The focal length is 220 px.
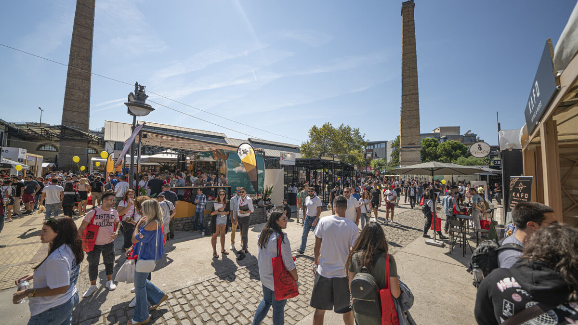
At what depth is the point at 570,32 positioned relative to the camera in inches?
70.8

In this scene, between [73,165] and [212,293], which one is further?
[73,165]

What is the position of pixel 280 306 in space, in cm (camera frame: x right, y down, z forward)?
(-11, 172, 260)

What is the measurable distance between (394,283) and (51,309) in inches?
132

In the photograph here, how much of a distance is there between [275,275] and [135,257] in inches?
86.6

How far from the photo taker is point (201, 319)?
3.32 metres

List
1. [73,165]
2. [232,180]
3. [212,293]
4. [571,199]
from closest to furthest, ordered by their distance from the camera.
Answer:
[212,293] → [571,199] → [232,180] → [73,165]

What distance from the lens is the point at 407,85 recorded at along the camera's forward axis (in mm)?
40594

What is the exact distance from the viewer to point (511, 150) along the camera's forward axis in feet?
19.5

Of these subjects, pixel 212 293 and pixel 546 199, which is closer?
pixel 546 199

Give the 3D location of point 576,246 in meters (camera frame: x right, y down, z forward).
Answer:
(1.58, 0.46, 1.20)

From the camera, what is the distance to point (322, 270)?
9.37 feet

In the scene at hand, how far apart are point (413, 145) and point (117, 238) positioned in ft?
143

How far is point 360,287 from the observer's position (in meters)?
1.99

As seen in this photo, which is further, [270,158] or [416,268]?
[270,158]

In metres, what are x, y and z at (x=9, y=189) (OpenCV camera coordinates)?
(-12.18, 1.20, 9.54)

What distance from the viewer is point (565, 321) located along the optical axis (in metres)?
1.15

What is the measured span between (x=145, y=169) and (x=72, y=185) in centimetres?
935

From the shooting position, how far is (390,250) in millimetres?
6441

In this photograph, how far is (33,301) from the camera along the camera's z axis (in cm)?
212

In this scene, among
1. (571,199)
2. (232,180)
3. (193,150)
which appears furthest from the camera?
(193,150)

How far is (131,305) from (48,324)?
1.61m

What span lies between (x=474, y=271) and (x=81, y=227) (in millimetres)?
5621
